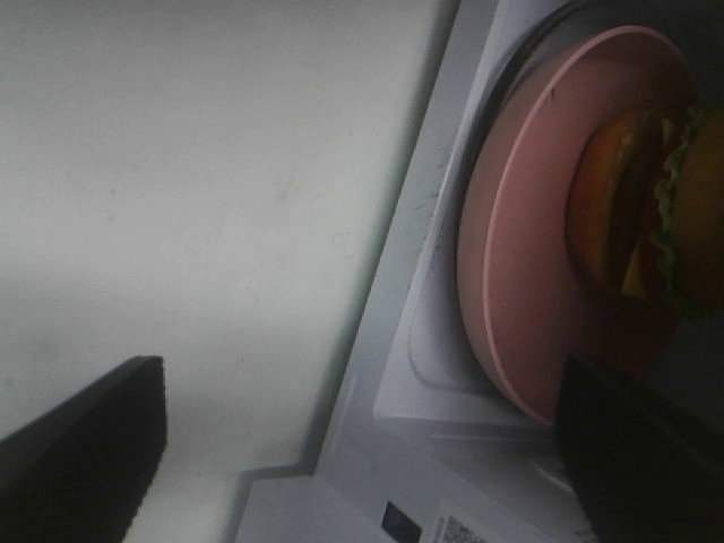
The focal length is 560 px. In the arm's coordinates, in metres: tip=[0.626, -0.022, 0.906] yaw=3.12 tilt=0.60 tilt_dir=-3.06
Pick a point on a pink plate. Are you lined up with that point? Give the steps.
Pink plate: pixel (514, 203)
Spot straight below the gripper: (152, 231)
Offset right in the image ≈ 0.185 m
Offset up in the image ≈ -0.002 m
Image right, in the arm's axes = (cos(yaw), sin(yaw)) = (cos(3.12), sin(3.12)) = (-1.000, 0.022)
Image up, in the arm's axes = (-sin(yaw), cos(yaw)) = (-0.022, -1.000)
Move = offset right · image right + offset up · image up = 0.185 · (-1.000, 0.022) + (-0.002) · (-0.022, -1.000) = (-0.185, 0.006) m
New position = tip + move = (0.626, -0.022) + (-0.185, 0.006) = (0.441, -0.016) m
Length of the move = √((-0.185)² + 0.006²) = 0.185 m
Lined up (within 0.02 m)? 0.185 ≥ 0.02, so no
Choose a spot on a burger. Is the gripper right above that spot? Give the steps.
Burger: pixel (645, 212)
Spot straight below the gripper: (152, 231)
Offset right in the image ≈ 0.232 m
Offset up in the image ≈ -0.004 m
Image right, in the arm's axes = (cos(yaw), sin(yaw)) = (cos(3.12), sin(3.12)) = (-1.000, 0.022)
Image up, in the arm's axes = (-sin(yaw), cos(yaw)) = (-0.022, -1.000)
Move = offset right · image right + offset up · image up = 0.232 · (-1.000, 0.022) + (-0.004) · (-0.022, -1.000) = (-0.232, 0.009) m
New position = tip + move = (0.626, -0.022) + (-0.232, 0.009) = (0.394, -0.013) m
Length of the move = √((-0.232)² + 0.009²) = 0.232 m
Lined up (within 0.02 m)? 0.232 ≥ 0.02, so no
